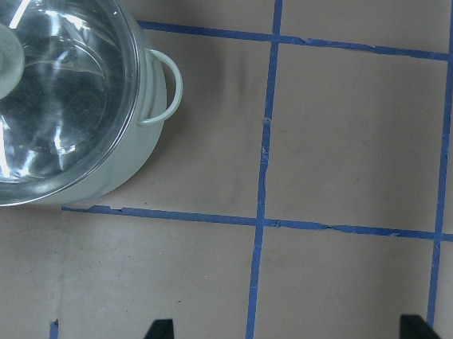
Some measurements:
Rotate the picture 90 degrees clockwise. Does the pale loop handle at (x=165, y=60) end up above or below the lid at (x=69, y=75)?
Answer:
below
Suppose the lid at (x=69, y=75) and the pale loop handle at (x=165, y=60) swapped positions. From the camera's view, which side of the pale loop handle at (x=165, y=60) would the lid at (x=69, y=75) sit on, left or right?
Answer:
right
